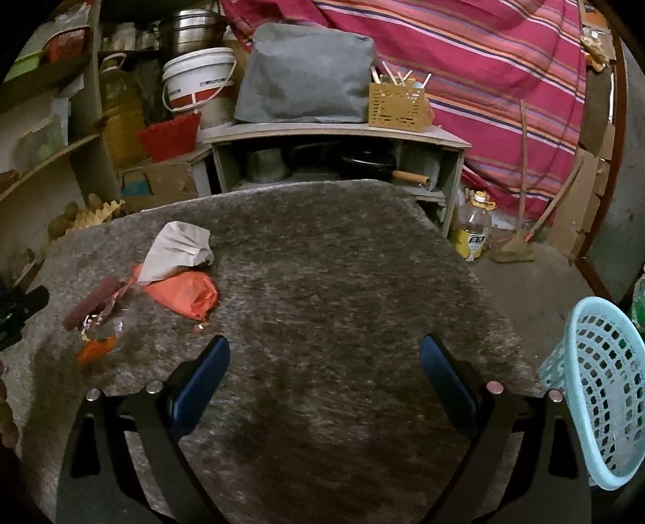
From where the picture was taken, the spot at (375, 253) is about 25.0 centimetres away.
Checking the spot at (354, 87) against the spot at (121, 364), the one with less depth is the spot at (121, 364).
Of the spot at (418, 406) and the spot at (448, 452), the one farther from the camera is the spot at (418, 406).
